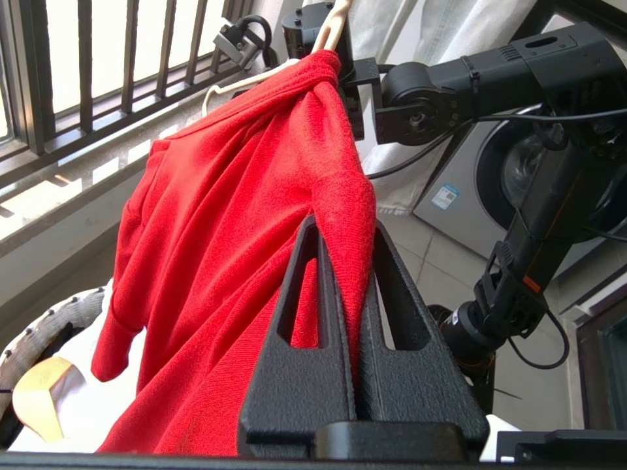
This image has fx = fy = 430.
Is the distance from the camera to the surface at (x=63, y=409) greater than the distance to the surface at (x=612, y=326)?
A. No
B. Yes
A
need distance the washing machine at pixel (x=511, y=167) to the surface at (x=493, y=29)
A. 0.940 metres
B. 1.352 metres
A
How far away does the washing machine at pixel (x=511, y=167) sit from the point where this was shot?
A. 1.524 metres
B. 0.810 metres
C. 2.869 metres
A
